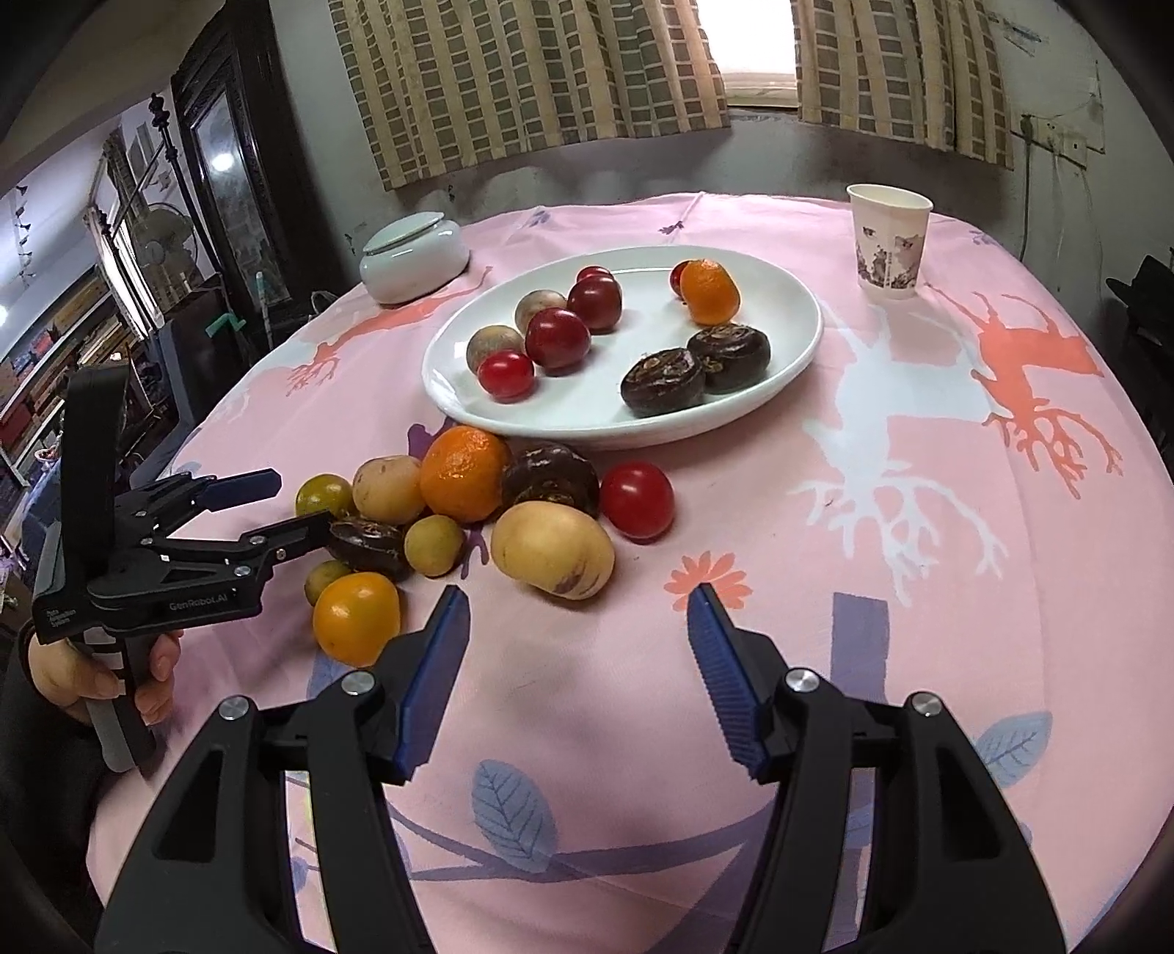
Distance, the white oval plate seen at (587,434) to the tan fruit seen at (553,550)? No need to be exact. 6 cm
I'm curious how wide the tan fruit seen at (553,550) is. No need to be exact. 3 cm or so.
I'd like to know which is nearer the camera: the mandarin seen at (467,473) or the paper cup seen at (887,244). The mandarin is nearer.
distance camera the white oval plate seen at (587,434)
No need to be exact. 19 cm.
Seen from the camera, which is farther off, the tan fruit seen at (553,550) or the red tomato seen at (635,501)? The red tomato.
